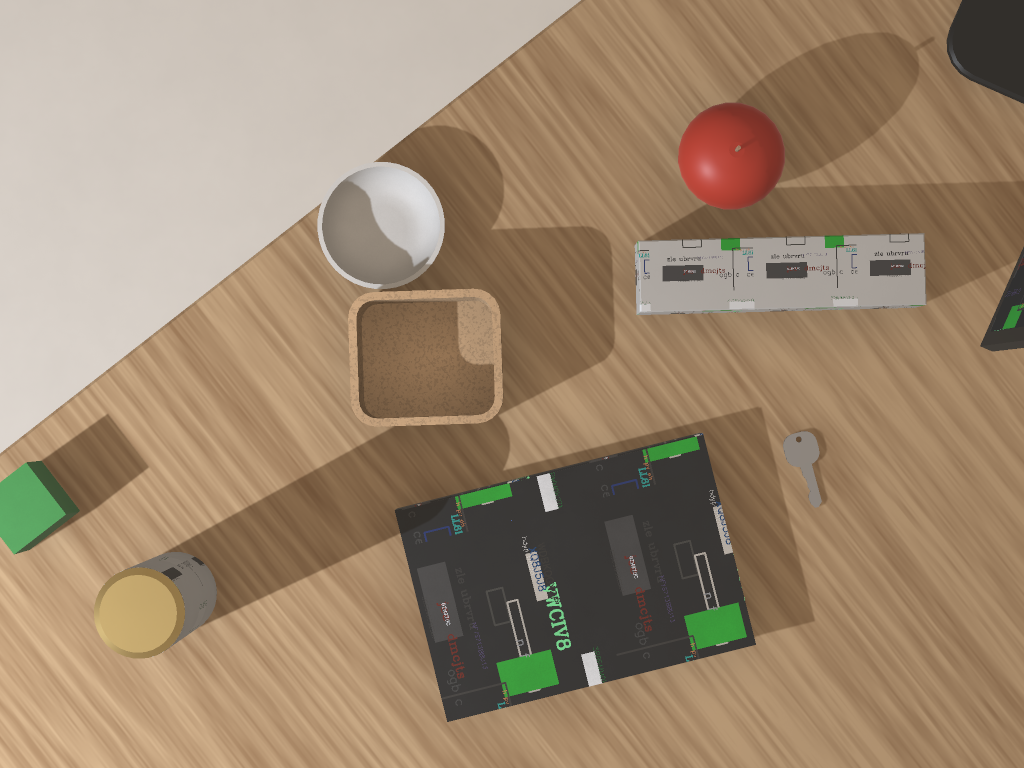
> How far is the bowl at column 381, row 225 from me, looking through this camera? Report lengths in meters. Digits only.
1.29
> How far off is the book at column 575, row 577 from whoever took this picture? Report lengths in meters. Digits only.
1.27
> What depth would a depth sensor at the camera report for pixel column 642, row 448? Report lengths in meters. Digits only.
1.27
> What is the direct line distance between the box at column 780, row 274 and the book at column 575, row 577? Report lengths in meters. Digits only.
0.23
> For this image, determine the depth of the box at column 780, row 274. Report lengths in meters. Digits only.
1.26
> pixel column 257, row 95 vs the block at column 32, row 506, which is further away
pixel column 257, row 95
